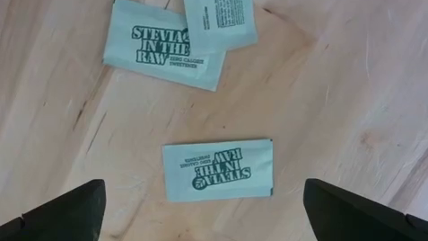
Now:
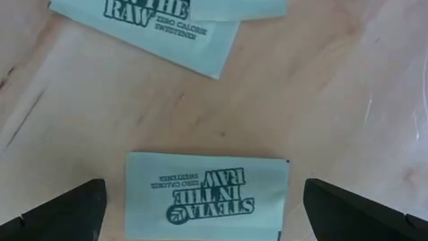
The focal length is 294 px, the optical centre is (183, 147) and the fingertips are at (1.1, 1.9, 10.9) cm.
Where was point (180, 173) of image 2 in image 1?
[198, 156]
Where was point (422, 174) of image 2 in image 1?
[375, 138]
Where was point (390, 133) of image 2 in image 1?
[346, 111]
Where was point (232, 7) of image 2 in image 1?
[219, 42]
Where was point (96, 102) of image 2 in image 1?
[138, 116]
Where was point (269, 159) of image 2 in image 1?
[257, 140]
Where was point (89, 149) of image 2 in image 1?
[138, 146]
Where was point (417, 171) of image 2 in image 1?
[371, 136]
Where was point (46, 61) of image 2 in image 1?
[104, 94]
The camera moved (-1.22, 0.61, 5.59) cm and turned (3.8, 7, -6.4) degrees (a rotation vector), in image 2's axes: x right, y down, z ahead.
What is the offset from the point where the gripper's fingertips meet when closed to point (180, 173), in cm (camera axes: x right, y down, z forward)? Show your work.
Match in image 1: (198, 156)
Lens distortion: small
With the camera's turn undone = (198, 156) rotated by (-3.8, -7, 6.4) degrees = (160, 175)
Disparity in x = 160 − 180 = -20 px
Pixels from centre = 160 − 183 = -23 px
Depth = (focal length × move right − pixels from centre × move ahead) ÷ disparity = (294 × (-1.22) − (-23) × 5.59) ÷ (-20) = (-358.68 − (-128.57)) ÷ (-20) = -230.11 ÷ (-20) = 11.5 cm
Right of the camera = (x − centre x) × depth ÷ focal length = (180 − 183) × 11.5 ÷ 294 = -0.1 cm
Down from the camera = (y − centre y) × depth ÷ focal length = (173 − 147) × 11.5 ÷ 294 = 1.0 cm
From the fingertips = (right, down, depth) − fingertips = (-0.1, 1.0, 11.5) − (1.1, 1.9, 10.9) = (-1.2, -0.9, 0.6) cm
Would the fingertips close on that exact spot? maybe
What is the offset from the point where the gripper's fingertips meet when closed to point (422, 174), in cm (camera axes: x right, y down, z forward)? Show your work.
Match in image 1: (375, 138)
Lens distortion: small
With the camera's turn undone = (375, 138) rotated by (-3.8, -7, 6.4) degrees = (327, 176)
Disparity in x = 327 − 422 = -95 px
Pixels from centre = 327 − 183 = 144 px
Depth = (focal length × move right − pixels from centre × move ahead) ÷ disparity = (294 × (-1.22) − 144 × 5.59) ÷ (-95) = (-358.68 − 804.96) ÷ (-95) = -1163.64 ÷ (-95) = 12.2 cm
Right of the camera ≈ 10.1 cm
Down from the camera ≈ 1.2 cm
From the fingertips = (right, down, depth) − fingertips = (10.1, 1.2, 12.2) − (1.1, 1.9, 10.9) = (9.0, -0.7, 1.3) cm
Would the fingertips close on that exact spot? no
